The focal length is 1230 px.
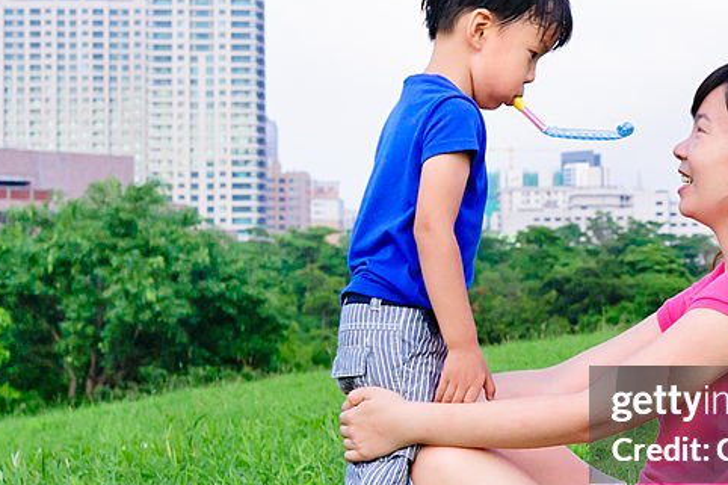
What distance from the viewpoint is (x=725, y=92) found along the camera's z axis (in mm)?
2153

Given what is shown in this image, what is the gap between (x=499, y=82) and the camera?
8.11 ft

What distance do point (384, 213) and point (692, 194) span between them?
578mm

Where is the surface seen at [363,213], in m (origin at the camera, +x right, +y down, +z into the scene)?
(0.00, -0.06, 2.41)

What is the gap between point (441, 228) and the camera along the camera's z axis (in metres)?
2.22

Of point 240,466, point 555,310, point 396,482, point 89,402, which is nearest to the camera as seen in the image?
point 396,482

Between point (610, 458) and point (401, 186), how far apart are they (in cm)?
203

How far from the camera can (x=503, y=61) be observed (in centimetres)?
246

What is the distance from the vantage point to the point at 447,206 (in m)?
2.23

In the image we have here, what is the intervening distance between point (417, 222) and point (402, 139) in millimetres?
181

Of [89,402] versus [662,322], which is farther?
[89,402]

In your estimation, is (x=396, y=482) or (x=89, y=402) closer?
(x=396, y=482)

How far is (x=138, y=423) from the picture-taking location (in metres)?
7.05

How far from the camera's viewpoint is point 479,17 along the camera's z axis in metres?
2.44

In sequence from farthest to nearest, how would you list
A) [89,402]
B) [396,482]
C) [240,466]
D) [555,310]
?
[555,310], [89,402], [240,466], [396,482]

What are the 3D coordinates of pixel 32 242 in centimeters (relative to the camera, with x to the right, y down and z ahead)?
(-430, 0, 1628)

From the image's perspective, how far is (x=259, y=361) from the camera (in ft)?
53.8

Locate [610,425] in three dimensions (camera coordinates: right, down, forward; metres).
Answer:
(0.43, 0.32, 2.11)

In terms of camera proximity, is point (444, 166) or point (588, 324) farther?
point (588, 324)

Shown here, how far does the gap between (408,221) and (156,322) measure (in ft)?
43.0

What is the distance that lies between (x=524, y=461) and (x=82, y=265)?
13.7 metres

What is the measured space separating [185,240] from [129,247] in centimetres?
70

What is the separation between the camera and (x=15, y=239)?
56.0 ft
